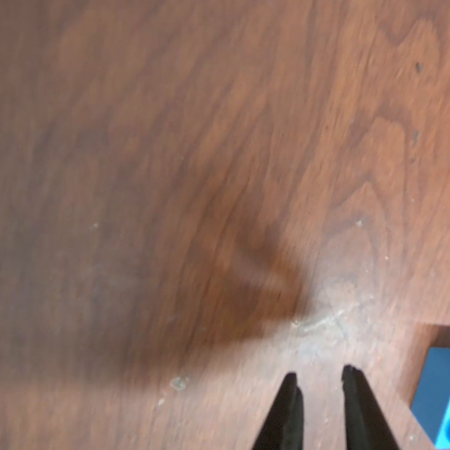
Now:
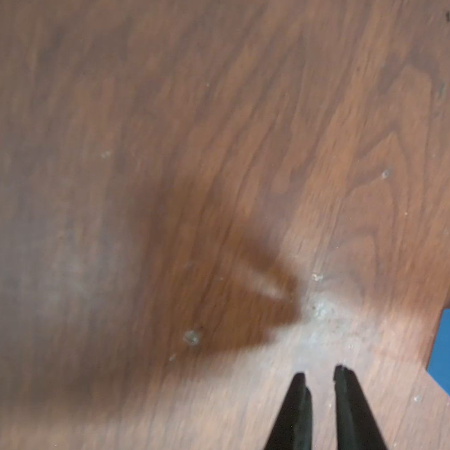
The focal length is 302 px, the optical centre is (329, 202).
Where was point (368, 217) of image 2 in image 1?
[347, 264]
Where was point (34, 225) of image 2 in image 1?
[35, 290]
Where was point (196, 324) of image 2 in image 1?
[182, 370]
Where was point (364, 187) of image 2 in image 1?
[340, 236]
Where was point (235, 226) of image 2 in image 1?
[214, 281]
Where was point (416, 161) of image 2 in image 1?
[394, 207]
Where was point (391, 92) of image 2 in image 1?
[363, 144]
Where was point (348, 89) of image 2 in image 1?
[318, 146]
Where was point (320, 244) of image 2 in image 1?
[299, 292]
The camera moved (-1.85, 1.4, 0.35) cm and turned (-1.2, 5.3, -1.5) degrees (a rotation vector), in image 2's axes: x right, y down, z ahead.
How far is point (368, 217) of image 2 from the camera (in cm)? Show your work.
Same point in image 1: (347, 264)
Lens distortion: small, but non-square pixels can throw off triangulation
Depth by eye ≈ 10.9 cm
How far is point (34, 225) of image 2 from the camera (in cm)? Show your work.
Same point in image 1: (35, 290)
Lens distortion: small, but non-square pixels can throw off triangulation
Depth by eye ≈ 7.2 cm
